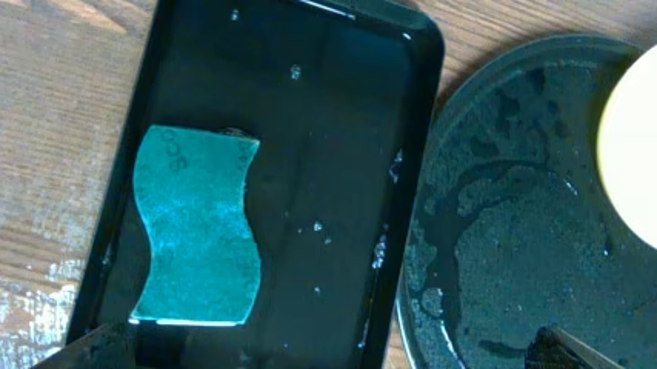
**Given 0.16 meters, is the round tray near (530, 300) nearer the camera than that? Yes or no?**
No

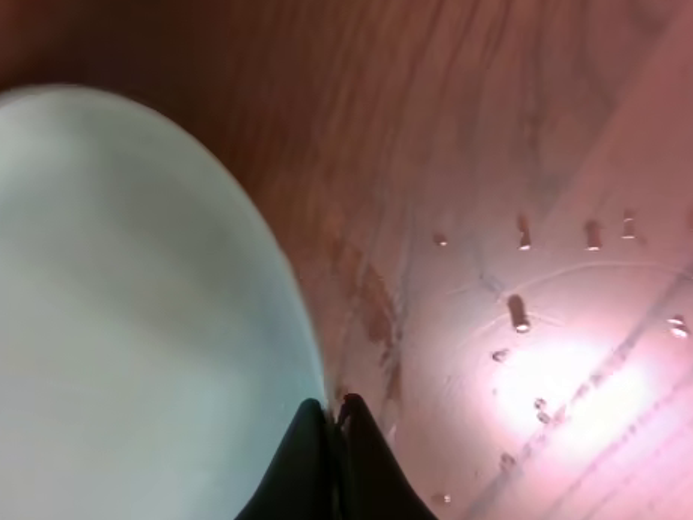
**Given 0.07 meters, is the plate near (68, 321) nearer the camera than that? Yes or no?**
No

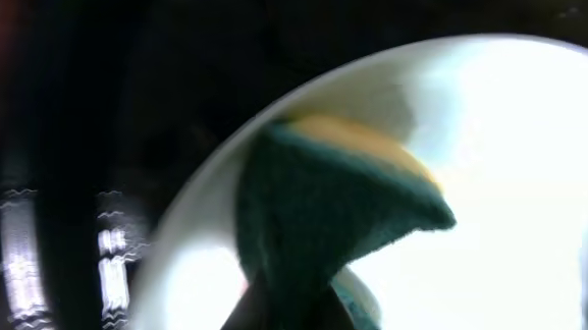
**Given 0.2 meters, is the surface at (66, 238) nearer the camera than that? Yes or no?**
Yes

